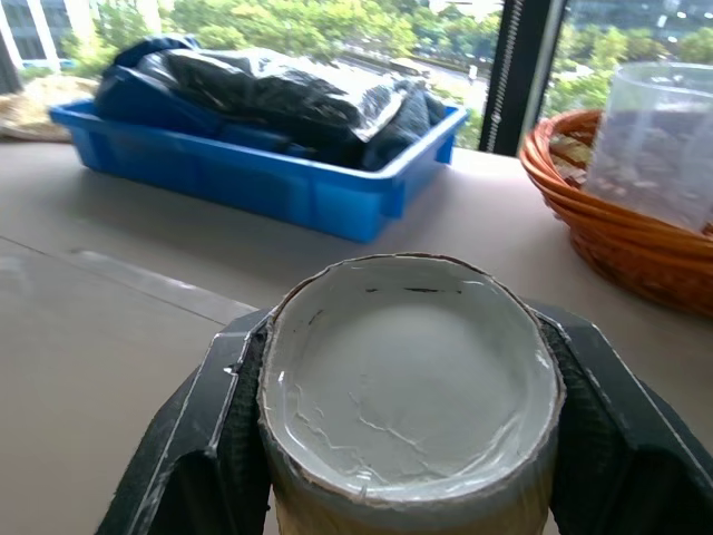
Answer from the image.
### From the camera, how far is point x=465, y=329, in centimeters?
7.6 cm.

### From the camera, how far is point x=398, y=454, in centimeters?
6.3 cm.

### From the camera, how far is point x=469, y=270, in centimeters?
8.2 cm.

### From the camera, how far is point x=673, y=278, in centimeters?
24.0 cm.

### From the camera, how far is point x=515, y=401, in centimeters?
6.6 cm.

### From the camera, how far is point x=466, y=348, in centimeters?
7.4 cm.

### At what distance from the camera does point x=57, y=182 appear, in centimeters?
43.5 cm.

